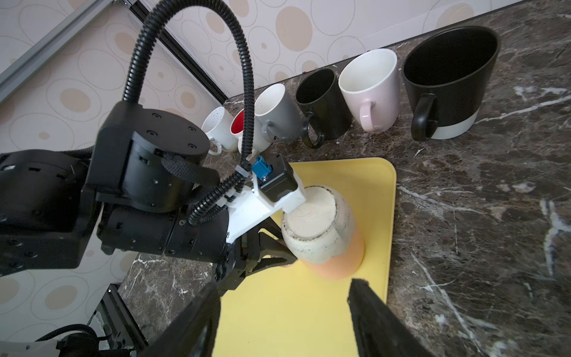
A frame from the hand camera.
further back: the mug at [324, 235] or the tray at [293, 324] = tray
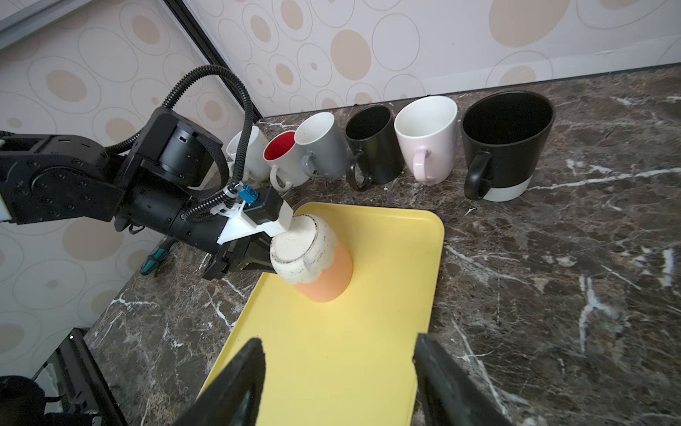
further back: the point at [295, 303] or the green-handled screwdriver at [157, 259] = green-handled screwdriver at [157, 259]
